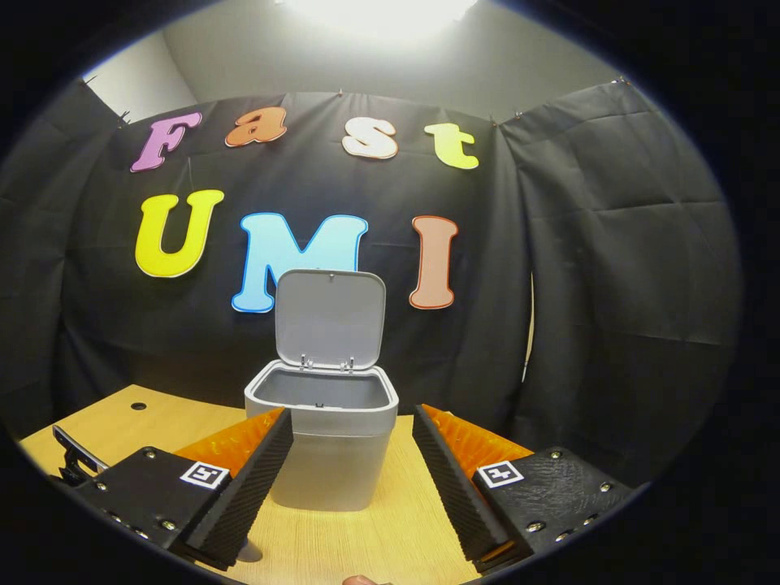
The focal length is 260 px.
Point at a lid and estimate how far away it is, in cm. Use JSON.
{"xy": [331, 301], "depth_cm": 43.4}
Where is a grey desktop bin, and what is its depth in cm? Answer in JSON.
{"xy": [323, 380], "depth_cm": 44.9}
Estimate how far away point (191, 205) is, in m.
0.608
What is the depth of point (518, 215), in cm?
68.8
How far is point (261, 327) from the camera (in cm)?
64.4
